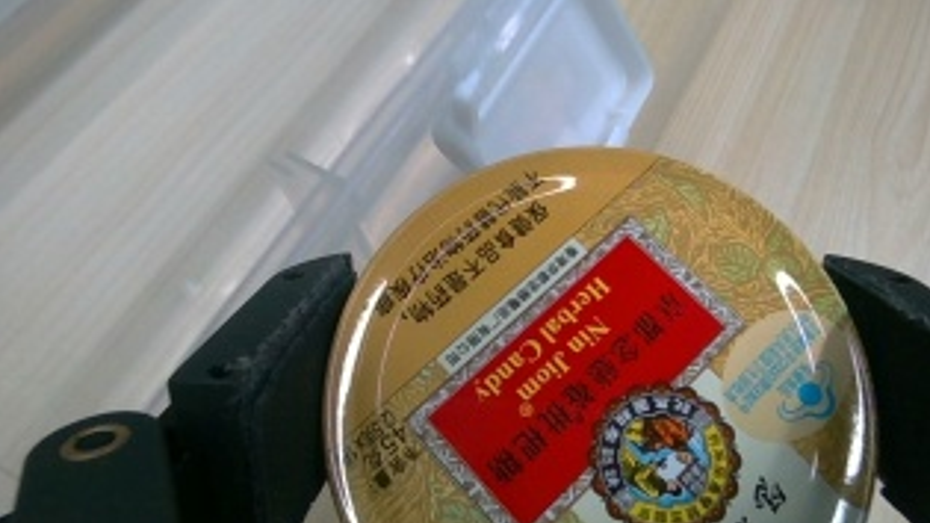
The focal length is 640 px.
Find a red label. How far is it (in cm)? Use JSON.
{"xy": [627, 326], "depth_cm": 7.9}
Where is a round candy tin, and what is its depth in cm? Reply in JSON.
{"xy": [600, 400], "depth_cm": 7.6}
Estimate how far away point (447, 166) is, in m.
0.241
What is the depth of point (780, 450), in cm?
7.5
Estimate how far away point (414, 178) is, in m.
0.238
